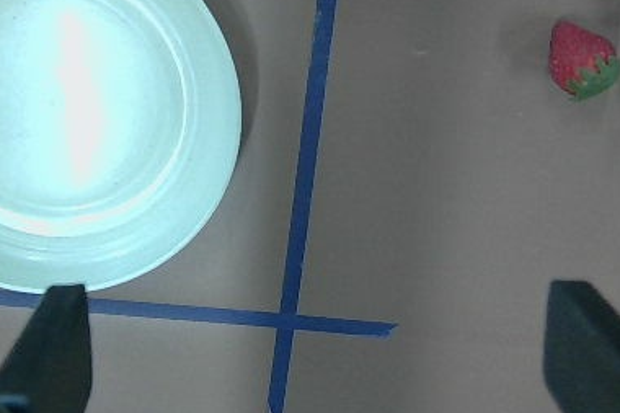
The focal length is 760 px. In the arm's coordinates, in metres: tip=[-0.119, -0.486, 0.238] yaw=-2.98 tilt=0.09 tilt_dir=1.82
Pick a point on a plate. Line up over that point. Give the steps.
Plate: at (36, 79)
Where the gripper would land: (289, 56)
Error right in the picture ≈ -0.129 m
Error up in the picture ≈ -0.008 m
Picture right, in the arm's axes = (cos(yaw), sin(yaw)) = (cos(-2.98), sin(-2.98)) = (-0.987, -0.161)
Picture up, in the arm's axes = (-sin(yaw), cos(yaw)) = (0.161, -0.987)
Move = error right × picture right + error up × picture up = -0.129 × (-0.987, -0.161) + (-0.008) × (0.161, -0.987) = (0.126, 0.029) m
Target = tip + move = (-0.119, -0.486) + (0.126, 0.029) = (0.007, -0.457) m
Distance to move = √(0.126² + 0.029²) = 0.129 m
Already lined up (within 0.02 m)? 0.129 ≥ 0.02, so no
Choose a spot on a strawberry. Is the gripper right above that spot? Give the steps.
Strawberry: at (583, 61)
Where the gripper would land: (289, 56)
Error right in the picture ≈ 0.139 m
Error up in the picture ≈ 0.002 m
Picture right, in the arm's axes = (cos(yaw), sin(yaw)) = (cos(-2.98), sin(-2.98)) = (-0.987, -0.161)
Picture up, in the arm's axes = (-sin(yaw), cos(yaw)) = (0.161, -0.987)
Move = error right × picture right + error up × picture up = 0.139 × (-0.987, -0.161) + 0.002 × (0.161, -0.987) = (-0.137, -0.024) m
Target = tip + move = (-0.119, -0.486) + (-0.137, -0.024) = (-0.256, -0.510) m
Distance to move = √((-0.137)² + (-0.024)²) = 0.139 m
Lined up (within 0.02 m)? 0.139 ≥ 0.02, so no
